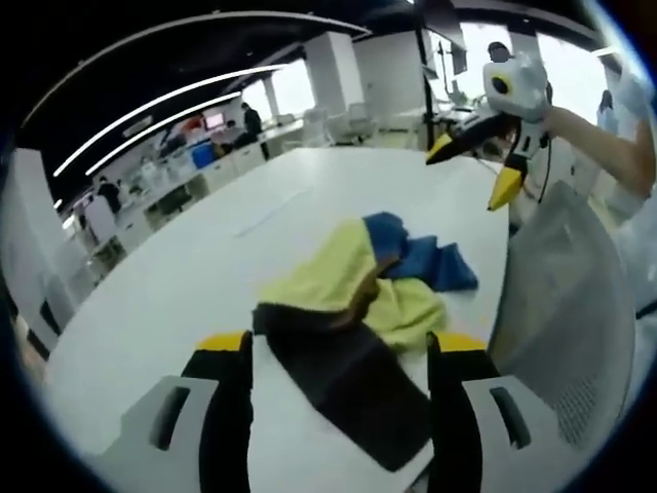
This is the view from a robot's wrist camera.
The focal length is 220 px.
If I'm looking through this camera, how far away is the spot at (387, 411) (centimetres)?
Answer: 17.2 cm
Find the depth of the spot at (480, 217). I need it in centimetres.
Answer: 39.8 cm
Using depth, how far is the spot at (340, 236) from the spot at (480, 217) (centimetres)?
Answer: 31.0 cm
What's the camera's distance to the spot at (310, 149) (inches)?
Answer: 47.2 in
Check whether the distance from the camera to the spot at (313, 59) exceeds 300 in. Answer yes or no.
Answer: No
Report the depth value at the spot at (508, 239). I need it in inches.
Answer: 13.0 in
